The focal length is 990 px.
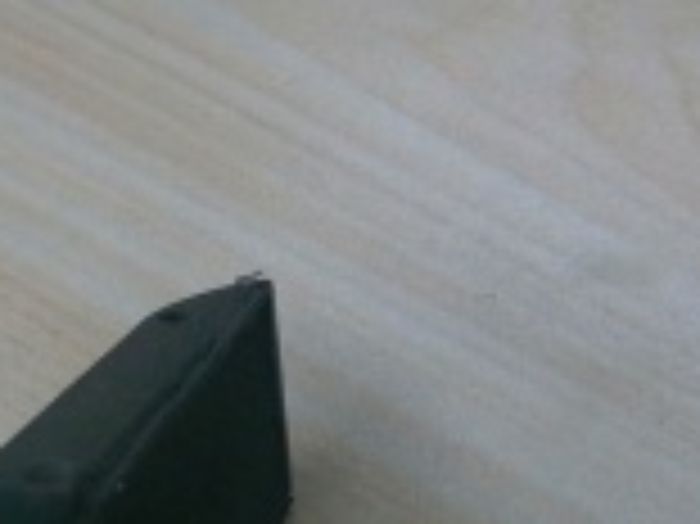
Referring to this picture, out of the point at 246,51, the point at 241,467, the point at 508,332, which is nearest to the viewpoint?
the point at 241,467

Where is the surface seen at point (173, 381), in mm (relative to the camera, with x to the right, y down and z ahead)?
(-12, 9, 75)

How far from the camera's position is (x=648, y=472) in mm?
99

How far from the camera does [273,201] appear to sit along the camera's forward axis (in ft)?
0.41

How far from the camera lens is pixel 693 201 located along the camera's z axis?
0.11 m

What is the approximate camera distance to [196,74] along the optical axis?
0.14 m

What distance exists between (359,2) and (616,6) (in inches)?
1.40

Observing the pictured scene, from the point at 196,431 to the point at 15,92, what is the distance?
0.08m

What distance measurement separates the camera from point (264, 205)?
12.5cm

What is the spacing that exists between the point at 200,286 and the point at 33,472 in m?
0.06

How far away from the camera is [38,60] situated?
0.14 meters

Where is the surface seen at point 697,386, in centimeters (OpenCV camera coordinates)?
(3.8, 1.4, 10.2)

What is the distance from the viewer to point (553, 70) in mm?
128

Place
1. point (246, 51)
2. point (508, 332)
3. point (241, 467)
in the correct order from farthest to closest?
point (246, 51) → point (508, 332) → point (241, 467)

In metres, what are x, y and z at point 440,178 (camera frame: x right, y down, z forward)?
(0.012, -0.010, 0.122)

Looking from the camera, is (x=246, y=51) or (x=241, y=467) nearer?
(x=241, y=467)

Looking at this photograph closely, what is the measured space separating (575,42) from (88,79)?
0.07m

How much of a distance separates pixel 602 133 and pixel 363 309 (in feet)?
0.12

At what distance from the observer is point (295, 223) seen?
4.84 inches

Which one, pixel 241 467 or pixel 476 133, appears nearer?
pixel 241 467

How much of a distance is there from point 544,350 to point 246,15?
6.5cm

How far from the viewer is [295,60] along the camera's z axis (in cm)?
13.6
